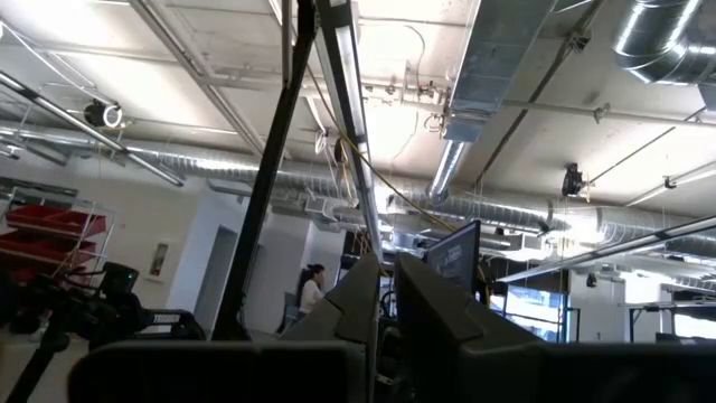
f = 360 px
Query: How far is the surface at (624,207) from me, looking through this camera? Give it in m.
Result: 3.50
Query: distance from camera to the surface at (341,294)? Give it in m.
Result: 0.08
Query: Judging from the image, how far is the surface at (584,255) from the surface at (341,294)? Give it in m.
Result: 4.68
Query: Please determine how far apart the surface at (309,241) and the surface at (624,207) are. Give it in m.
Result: 3.64
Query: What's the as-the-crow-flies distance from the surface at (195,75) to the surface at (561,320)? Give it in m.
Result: 4.88
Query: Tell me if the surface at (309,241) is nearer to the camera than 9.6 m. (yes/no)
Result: yes
